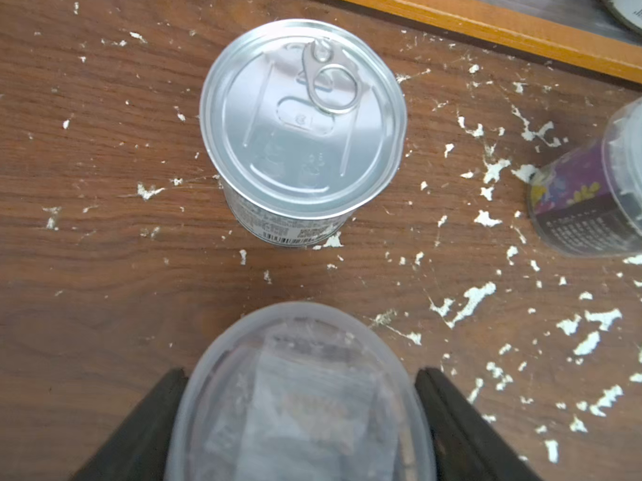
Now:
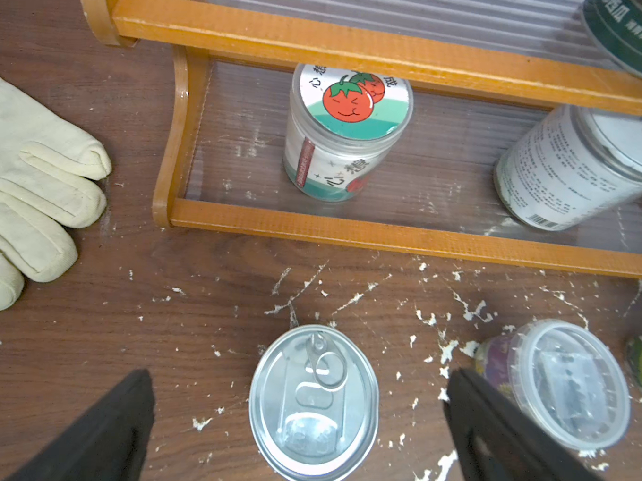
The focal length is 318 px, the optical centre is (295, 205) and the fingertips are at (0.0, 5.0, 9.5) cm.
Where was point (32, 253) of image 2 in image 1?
out of view
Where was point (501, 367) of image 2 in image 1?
[569, 185]
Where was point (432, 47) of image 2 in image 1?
out of view
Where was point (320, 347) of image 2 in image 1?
[324, 57]
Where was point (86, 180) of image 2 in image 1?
out of view
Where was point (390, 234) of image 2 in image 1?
out of view
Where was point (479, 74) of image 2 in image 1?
out of view
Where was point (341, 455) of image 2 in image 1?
[339, 191]
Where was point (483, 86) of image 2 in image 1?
out of view
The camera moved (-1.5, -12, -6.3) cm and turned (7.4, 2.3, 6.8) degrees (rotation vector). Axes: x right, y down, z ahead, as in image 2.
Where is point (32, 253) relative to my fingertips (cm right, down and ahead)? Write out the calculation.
Match in image 1: out of view, so can't triangulate
Depth by eye ≈ 23.9 cm
Right of the camera ≈ -19.8 cm
Down from the camera ≈ 3.4 cm
Offset = (right, down, depth) - fingertips = (-19.8, 3.4, 23.9) - (0.0, 5.0, 9.5) = (-19.8, -1.6, 14.4) cm
If I closed now, would that point be between the fingertips? no
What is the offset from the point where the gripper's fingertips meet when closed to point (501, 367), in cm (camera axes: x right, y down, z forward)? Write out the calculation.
Match in image 1: (569, 185)
Lens distortion: small
Without the rotation = (569, 185) rotated by (-7.4, -2.3, -6.8) degrees = (544, 196)
Shift in y = 196 - 367 = -171 px
Pixels from centre = 196 - 205 = -9 px
Depth = (focal length · move down - pixels from centre · move ahead) / shift = (318 · (-12) - (-9) · (-6.3)) / (-171) = (-3816 - 56.7) / (-171) = -3872.7 / (-171) = 22.6 cm
Right of the camera ≈ 14.6 cm
Down from the camera ≈ 10.9 cm
Offset = (right, down, depth) - fingertips = (14.6, 10.9, 22.6) - (0.0, 5.0, 9.5) = (14.6, 5.9, 13.1) cm
If I closed now, would that point be between the fingertips? no
